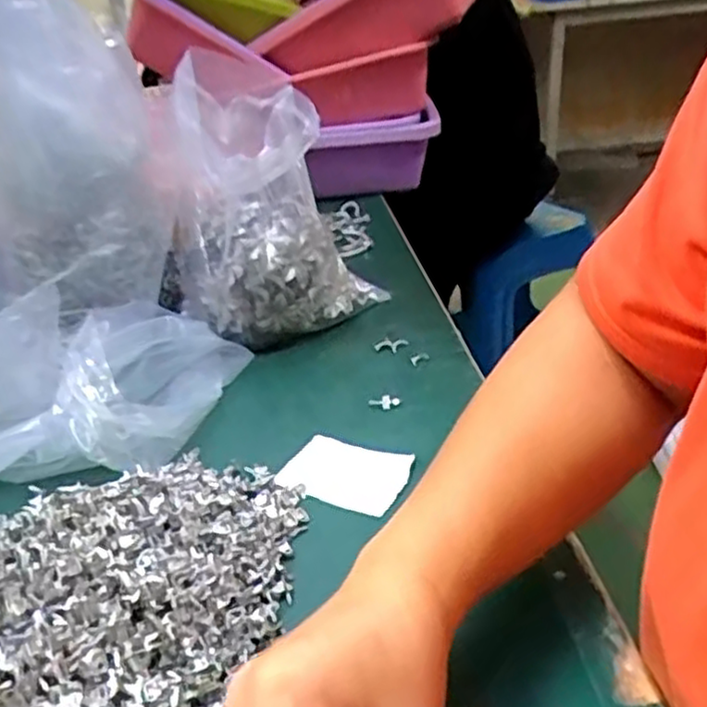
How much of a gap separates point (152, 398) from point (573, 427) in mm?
327

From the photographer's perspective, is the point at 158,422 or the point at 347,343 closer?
the point at 158,422

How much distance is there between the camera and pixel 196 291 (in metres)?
0.598

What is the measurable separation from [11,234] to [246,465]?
28.7cm

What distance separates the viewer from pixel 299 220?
0.587m

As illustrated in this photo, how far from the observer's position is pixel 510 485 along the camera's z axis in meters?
0.301

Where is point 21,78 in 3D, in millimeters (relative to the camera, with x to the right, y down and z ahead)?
(-232, -193, 514)

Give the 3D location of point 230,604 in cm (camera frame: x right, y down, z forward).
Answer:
(-6.0, 12.3, 35.8)

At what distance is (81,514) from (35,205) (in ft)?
0.926

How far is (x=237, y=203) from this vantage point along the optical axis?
1.876 ft

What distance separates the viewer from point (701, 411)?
228 mm

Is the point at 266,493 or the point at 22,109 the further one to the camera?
the point at 22,109

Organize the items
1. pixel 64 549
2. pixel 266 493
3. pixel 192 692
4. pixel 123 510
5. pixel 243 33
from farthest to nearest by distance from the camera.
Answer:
1. pixel 243 33
2. pixel 266 493
3. pixel 123 510
4. pixel 64 549
5. pixel 192 692

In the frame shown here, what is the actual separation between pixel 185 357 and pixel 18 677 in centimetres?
29.7

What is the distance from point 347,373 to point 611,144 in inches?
94.45

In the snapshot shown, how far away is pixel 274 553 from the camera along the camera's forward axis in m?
0.390

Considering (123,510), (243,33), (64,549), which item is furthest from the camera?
(243,33)

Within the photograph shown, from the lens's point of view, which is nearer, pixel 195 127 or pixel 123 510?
pixel 123 510

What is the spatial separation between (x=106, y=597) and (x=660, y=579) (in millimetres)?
224

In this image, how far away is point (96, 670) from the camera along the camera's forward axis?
296mm

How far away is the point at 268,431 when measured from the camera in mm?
494

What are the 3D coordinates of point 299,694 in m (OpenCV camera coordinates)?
(-0.017, 0.105, 0.227)

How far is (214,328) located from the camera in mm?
587
